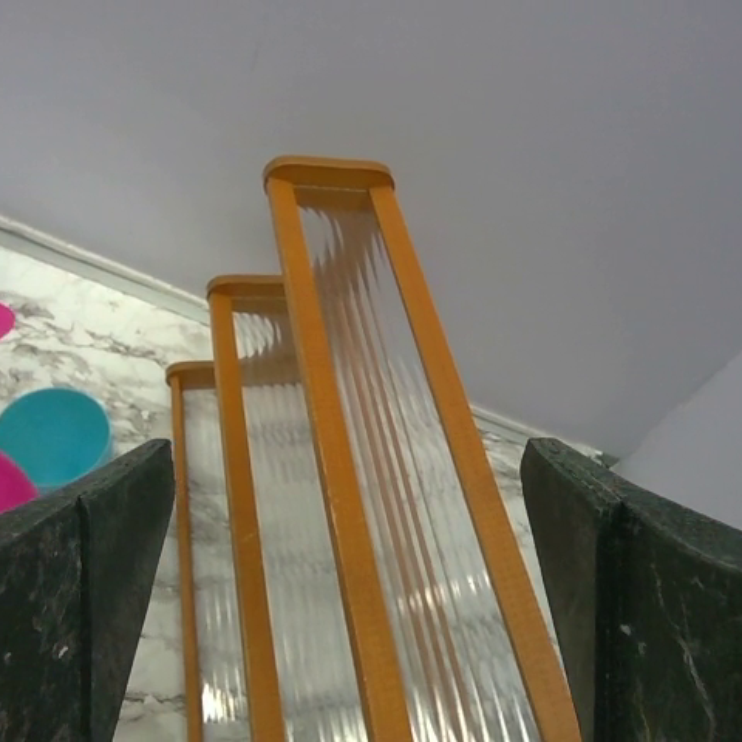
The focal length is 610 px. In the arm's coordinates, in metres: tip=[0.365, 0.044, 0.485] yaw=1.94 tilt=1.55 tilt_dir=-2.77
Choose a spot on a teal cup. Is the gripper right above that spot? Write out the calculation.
Teal cup: pixel (48, 438)
Spot straight below the gripper: (251, 698)
Offset right in the image ~ -0.183 m
Offset up in the image ~ 0.191 m
Image right, in the arm's axes = (cos(yaw), sin(yaw)) = (cos(1.94), sin(1.94)) = (-0.361, 0.933)
Image up, in the arm's axes = (-sin(yaw), cos(yaw)) = (-0.933, -0.361)
Move = offset right * image right + offset up * image up = -0.183 * (-0.361, 0.933) + 0.191 * (-0.933, -0.361) = (-0.112, -0.240) m
New position = tip + move = (0.365, 0.044) + (-0.112, -0.240) = (0.253, -0.196) m
Length of the move = sqrt((-0.112)**2 + (-0.240)**2) = 0.265 m
Lined up (within 0.02 m)? 0.265 >= 0.02, so no
